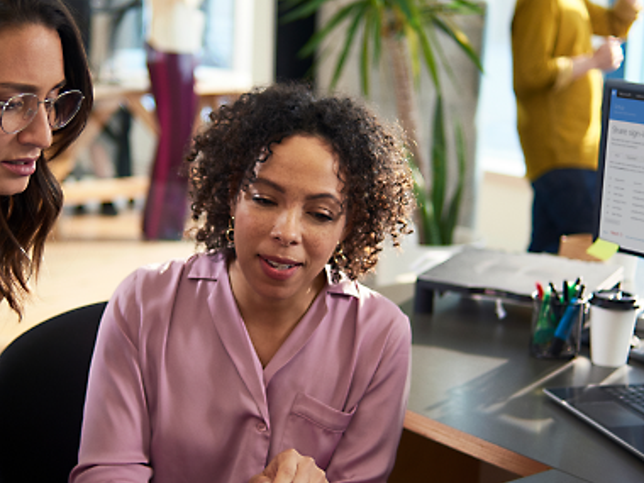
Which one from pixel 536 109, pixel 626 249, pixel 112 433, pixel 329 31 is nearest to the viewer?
pixel 112 433

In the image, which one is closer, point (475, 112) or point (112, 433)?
point (112, 433)

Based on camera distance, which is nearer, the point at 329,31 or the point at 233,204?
the point at 233,204

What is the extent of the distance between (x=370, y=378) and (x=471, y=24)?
3691mm

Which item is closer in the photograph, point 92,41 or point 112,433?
point 112,433

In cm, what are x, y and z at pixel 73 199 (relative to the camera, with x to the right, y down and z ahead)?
(-87, -15, 377)

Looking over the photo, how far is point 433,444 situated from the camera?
2.25m

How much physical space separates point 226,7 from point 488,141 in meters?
1.98

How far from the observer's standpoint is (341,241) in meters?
1.55

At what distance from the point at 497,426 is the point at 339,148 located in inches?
20.4

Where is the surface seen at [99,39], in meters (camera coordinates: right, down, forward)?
(-0.73, -0.66, 3.51)

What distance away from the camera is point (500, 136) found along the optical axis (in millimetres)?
5364

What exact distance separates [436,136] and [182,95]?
4.05 feet

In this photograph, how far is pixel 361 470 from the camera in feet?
4.72

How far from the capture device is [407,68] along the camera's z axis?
438 cm

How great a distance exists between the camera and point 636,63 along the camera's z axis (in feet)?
16.5

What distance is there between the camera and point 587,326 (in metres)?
2.12

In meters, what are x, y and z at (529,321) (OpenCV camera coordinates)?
(0.43, 0.16, 2.25)

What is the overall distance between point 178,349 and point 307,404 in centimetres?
19

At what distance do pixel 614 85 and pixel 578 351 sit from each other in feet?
1.76

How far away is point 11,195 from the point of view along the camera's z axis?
153 centimetres

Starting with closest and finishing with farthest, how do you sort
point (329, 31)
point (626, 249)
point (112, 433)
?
point (112, 433) → point (626, 249) → point (329, 31)

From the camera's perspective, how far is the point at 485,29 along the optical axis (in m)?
4.96
